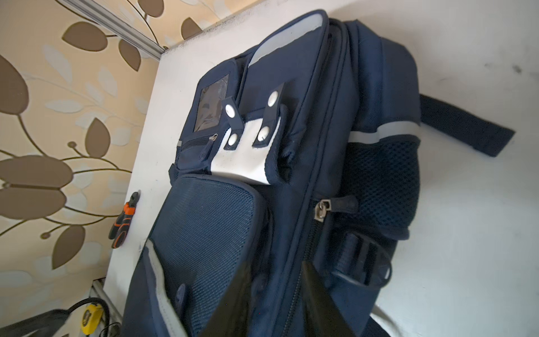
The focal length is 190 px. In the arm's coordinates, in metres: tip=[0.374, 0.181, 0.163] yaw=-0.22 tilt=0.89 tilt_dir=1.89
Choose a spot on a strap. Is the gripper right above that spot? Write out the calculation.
Strap: at (483, 135)
Spot straight below the gripper: (343, 245)
Offset right in the picture ~ 0.132 m
Offset up in the picture ~ 0.097 m
Picture right, in the arm's axes = (cos(yaw), sin(yaw)) = (cos(-0.22), sin(-0.22)) = (0.976, -0.218)
Picture up, in the arm's axes = (-sin(yaw), cos(yaw)) = (0.218, 0.976)
Move = offset right * picture right + offset up * picture up = 0.132 * (0.976, -0.218) + 0.097 * (0.218, 0.976) = (0.150, 0.066) m
Target = tip + move = (0.374, 0.181) + (0.150, 0.066) = (0.524, 0.247) m
Distance to move = sqrt(0.150**2 + 0.066**2) = 0.164 m
Lined up (within 0.02 m)? 0.164 >= 0.02, so no
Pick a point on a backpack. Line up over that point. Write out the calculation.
Backpack: at (294, 170)
Spot straight below the gripper: (343, 245)
Offset right in the picture ~ -0.010 m
Offset up in the picture ~ 0.062 m
Picture right, in the arm's axes = (cos(yaw), sin(yaw)) = (cos(-0.22), sin(-0.22)) = (0.976, -0.218)
Picture up, in the arm's axes = (-sin(yaw), cos(yaw)) = (0.218, 0.976)
Move = offset right * picture right + offset up * picture up = -0.010 * (0.976, -0.218) + 0.062 * (0.218, 0.976) = (0.004, 0.063) m
Target = tip + move = (0.374, 0.181) + (0.004, 0.063) = (0.378, 0.244) m
Distance to move = sqrt(0.004**2 + 0.063**2) = 0.063 m
Lined up to begin with (within 0.02 m)? 0.063 >= 0.02, so no
